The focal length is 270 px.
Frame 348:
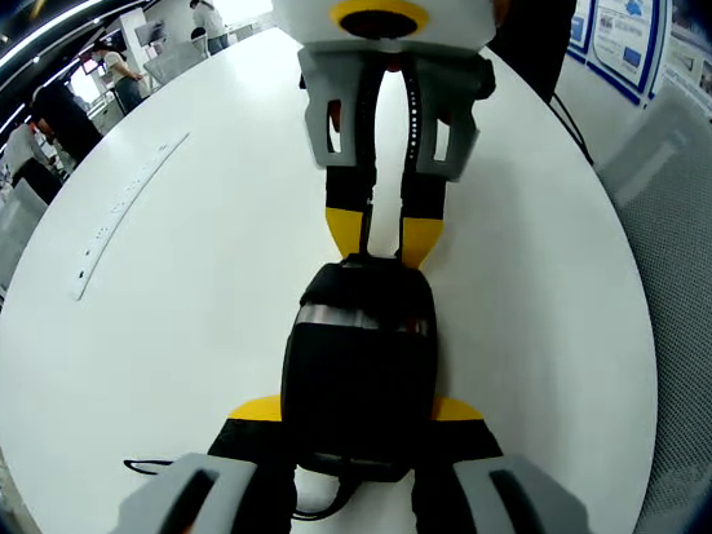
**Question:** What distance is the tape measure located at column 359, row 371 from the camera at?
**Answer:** approx. 8.3 cm

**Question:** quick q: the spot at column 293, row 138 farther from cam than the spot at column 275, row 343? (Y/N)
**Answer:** Y

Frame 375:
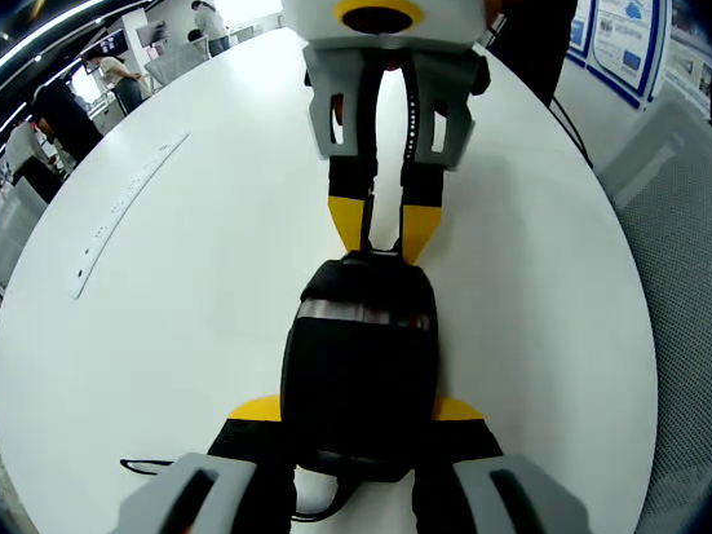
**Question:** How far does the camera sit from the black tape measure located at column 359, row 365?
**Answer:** approx. 8.4 cm

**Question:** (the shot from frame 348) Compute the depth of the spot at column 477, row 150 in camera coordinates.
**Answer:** approx. 23.7 cm

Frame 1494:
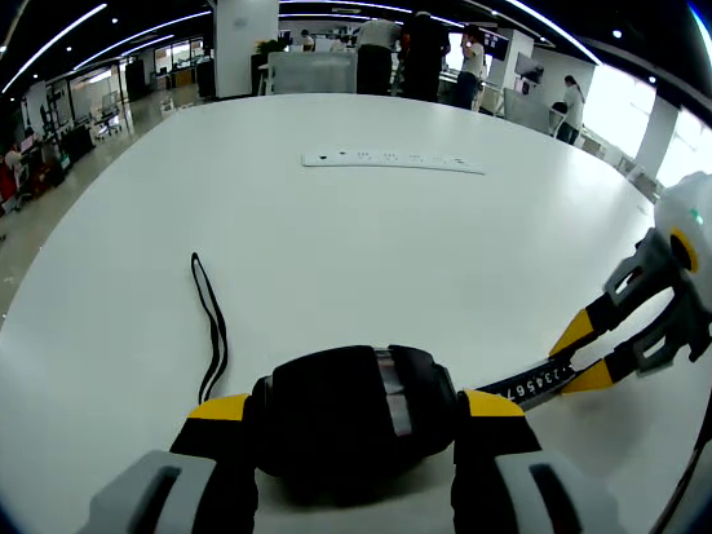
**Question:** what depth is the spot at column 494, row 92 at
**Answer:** approx. 340.9 cm

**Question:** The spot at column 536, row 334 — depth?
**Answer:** approx. 18.6 cm

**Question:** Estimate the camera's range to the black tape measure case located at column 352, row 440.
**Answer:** approx. 7.4 cm

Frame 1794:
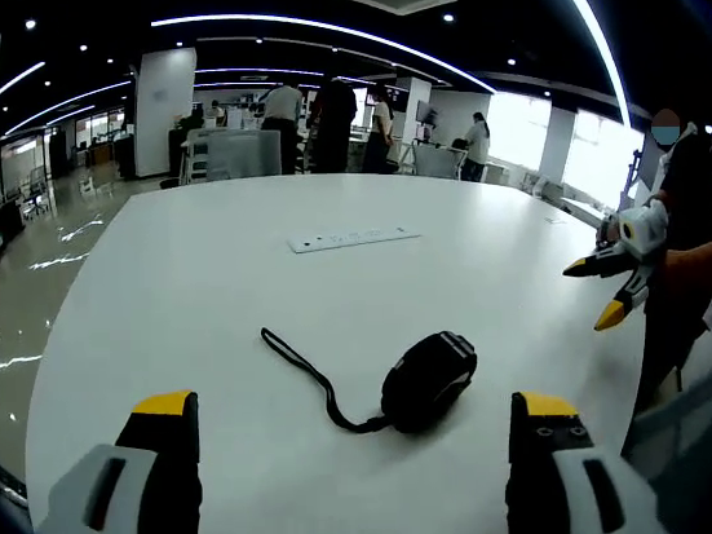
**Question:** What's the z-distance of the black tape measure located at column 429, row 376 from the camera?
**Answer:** approx. 20.1 cm

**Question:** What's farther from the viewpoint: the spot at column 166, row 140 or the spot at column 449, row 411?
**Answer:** the spot at column 166, row 140

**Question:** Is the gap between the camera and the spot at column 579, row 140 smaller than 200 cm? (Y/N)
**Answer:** N

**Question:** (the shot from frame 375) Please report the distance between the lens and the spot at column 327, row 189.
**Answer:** approx. 22.2 cm

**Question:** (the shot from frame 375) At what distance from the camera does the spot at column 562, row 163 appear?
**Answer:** approx. 23.1 cm

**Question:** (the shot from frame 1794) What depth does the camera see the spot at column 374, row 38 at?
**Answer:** approx. 342.3 cm

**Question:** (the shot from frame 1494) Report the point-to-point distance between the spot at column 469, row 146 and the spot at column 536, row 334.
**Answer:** approx. 44.1 cm

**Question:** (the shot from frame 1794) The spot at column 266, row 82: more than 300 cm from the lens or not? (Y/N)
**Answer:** Y

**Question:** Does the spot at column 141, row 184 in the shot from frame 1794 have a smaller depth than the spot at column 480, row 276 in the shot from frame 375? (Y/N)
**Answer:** N

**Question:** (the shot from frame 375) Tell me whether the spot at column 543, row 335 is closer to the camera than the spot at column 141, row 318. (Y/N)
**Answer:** Y

